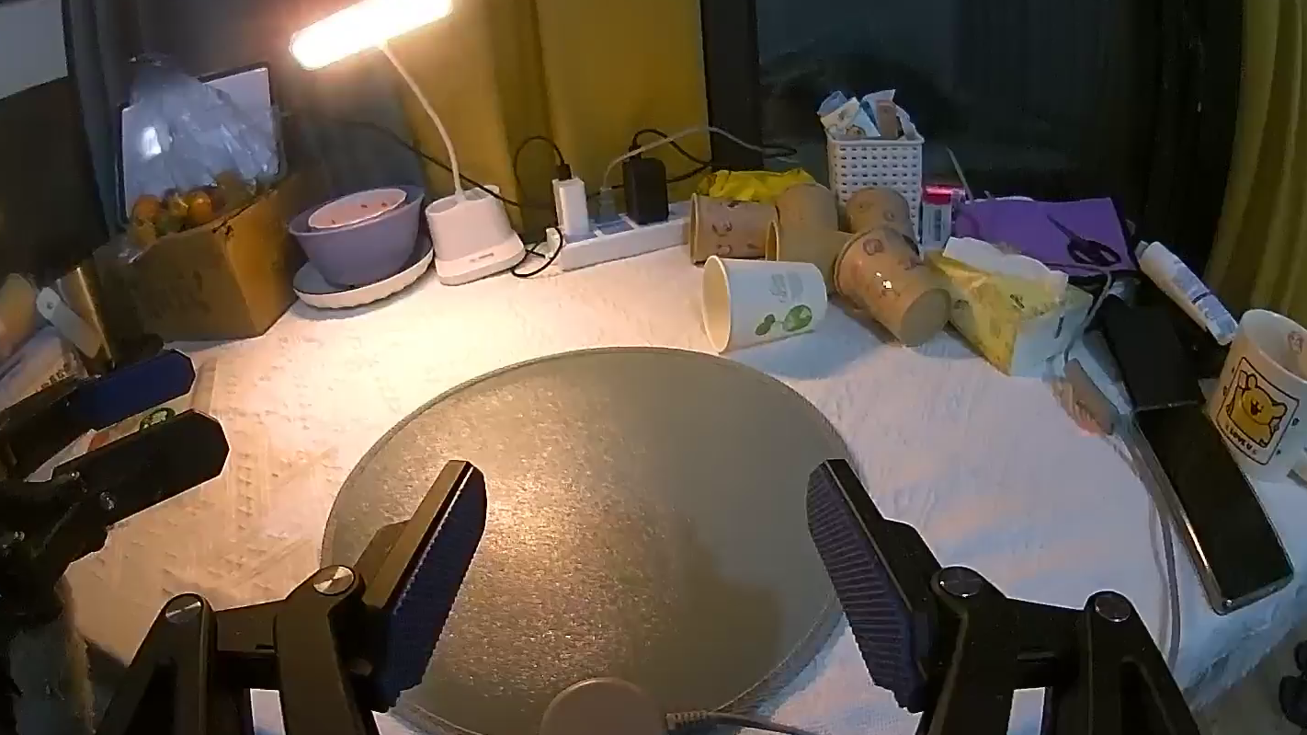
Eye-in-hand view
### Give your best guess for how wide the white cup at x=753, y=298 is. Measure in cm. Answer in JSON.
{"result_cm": 6.0}

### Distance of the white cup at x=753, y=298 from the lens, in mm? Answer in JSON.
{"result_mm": 403}

